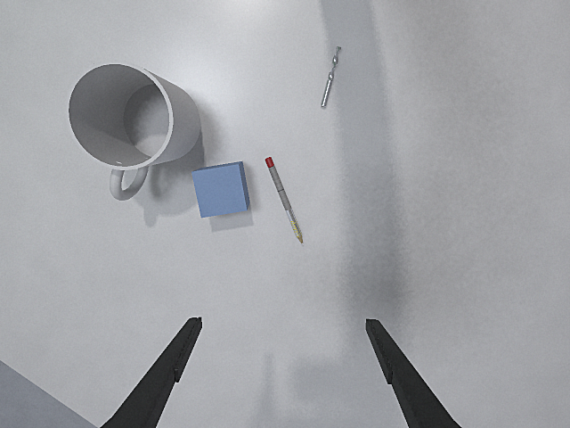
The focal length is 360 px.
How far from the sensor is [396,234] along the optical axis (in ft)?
1.430

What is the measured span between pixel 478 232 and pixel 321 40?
28.9 centimetres

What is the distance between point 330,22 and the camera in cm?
38.4

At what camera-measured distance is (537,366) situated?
480mm

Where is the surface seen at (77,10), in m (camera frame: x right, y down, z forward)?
(-0.214, -0.211, 0.375)

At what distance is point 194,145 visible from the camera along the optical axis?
0.407m

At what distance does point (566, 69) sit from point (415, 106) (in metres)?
0.171

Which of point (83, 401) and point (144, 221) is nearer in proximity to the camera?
point (144, 221)

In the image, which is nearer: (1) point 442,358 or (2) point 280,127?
(2) point 280,127

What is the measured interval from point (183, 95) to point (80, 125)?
0.098 metres

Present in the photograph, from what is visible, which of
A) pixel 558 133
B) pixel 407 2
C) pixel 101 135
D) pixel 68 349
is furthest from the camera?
pixel 68 349

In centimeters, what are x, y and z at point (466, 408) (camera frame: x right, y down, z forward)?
(24.5, 26.3, 49.0)

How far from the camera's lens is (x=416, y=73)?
39.8cm

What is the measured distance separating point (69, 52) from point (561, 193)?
0.579 metres

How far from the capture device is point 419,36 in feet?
1.279

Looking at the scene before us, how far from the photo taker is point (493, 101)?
40.6cm

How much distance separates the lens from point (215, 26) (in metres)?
0.382
